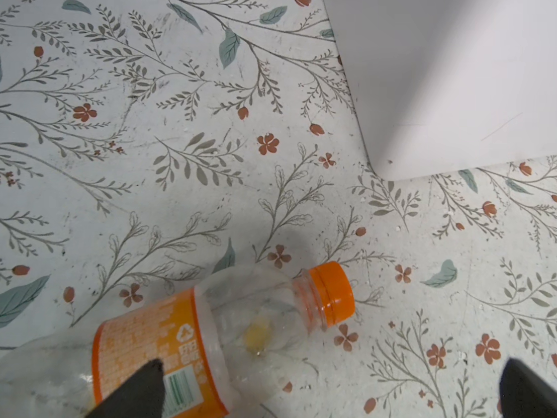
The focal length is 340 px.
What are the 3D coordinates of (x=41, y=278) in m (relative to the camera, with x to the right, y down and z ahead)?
(-0.132, 0.036, 0.220)

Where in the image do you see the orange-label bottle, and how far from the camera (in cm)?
(161, 345), 15.2 cm

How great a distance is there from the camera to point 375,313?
21.2 cm

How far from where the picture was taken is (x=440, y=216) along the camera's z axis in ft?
0.770

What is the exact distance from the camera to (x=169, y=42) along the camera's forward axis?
11.14 inches

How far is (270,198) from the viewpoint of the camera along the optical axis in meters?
0.238

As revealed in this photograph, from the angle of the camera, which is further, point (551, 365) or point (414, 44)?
point (551, 365)

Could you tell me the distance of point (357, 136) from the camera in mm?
257

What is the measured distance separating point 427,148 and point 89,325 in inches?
8.56

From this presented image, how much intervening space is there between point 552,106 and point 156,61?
10.88 inches

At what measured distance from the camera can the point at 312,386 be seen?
199mm

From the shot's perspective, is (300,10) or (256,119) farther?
(300,10)

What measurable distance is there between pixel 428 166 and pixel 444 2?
11.8 cm

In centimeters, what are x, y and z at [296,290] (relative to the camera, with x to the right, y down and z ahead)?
(1.0, 3.8, 17.3)

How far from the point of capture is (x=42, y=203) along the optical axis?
0.235 metres

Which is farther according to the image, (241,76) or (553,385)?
(241,76)

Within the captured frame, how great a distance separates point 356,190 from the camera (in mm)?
241

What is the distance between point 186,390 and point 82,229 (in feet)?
0.421
